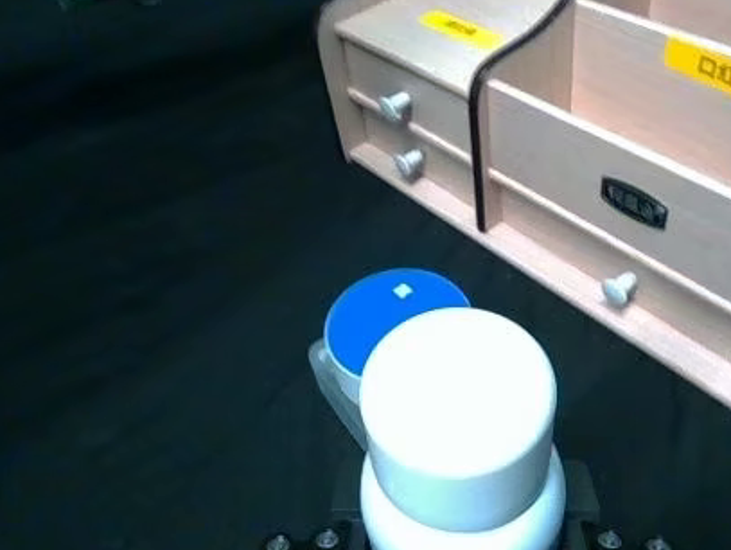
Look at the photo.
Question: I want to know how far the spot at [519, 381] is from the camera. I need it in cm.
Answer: 12.1

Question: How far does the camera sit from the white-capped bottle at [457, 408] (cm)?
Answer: 12.0

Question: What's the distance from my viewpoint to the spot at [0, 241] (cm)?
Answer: 42.0

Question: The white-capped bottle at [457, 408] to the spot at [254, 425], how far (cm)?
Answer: 19.7

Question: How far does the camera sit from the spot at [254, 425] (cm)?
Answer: 30.3

